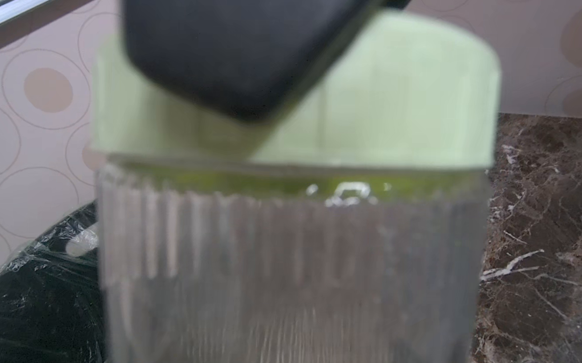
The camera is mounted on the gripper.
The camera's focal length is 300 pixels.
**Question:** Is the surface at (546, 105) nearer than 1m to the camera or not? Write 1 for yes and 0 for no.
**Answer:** 1

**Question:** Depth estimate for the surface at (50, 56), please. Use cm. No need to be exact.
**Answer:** Roughly 42cm.

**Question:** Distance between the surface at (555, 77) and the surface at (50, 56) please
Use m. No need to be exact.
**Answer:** I'd say 0.82m.

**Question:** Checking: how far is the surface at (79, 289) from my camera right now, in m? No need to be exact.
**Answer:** 0.30m, roughly.

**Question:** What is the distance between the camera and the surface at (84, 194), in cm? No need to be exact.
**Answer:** Maybe 49cm.

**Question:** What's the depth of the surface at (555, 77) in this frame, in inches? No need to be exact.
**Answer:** Somewhere near 21in.

